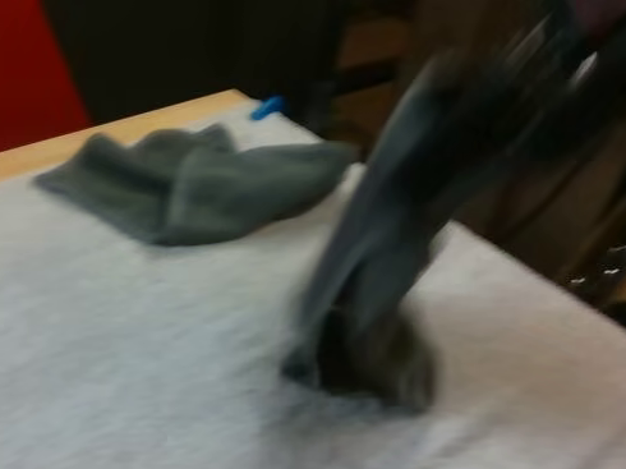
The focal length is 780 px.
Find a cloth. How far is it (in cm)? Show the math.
Pixel: (179, 188)
Edges: (65, 195), (343, 174)
Apparent size = sqrt((343 - 65)^2 + (195 - 174)^2) = 279 px
Real size ≈ 24.5 cm
Distance from the camera = focal length * real size / apparent size = 780 * 24.5 / 279 = 68.5 cm
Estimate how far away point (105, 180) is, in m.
0.683
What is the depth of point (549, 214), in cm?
144.2
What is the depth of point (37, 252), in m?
0.611
